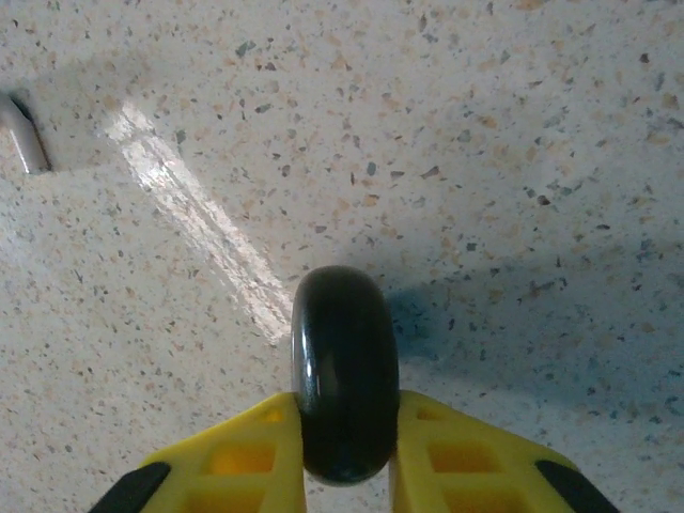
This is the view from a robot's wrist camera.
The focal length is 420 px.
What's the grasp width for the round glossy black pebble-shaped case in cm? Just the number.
2.1

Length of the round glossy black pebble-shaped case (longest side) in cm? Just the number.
4.4

